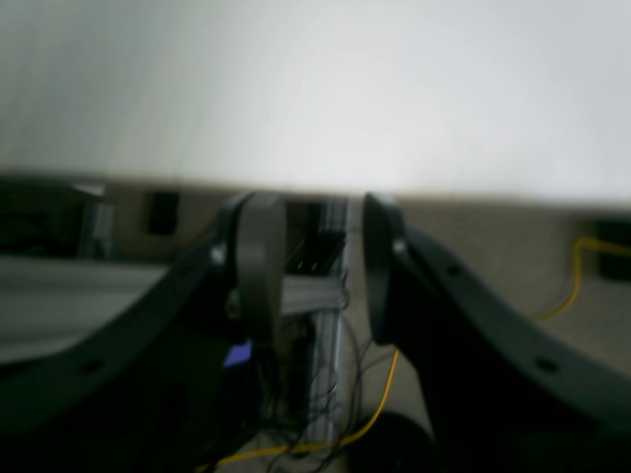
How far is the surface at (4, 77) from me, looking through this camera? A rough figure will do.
That's 0.28m.
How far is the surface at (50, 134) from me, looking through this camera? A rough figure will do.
That's 0.26m.
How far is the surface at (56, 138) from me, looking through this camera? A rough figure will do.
That's 0.26m.
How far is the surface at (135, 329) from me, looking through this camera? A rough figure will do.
That's 0.07m.
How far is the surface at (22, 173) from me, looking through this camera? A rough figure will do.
That's 0.26m.
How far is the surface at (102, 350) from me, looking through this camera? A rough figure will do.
That's 0.06m.
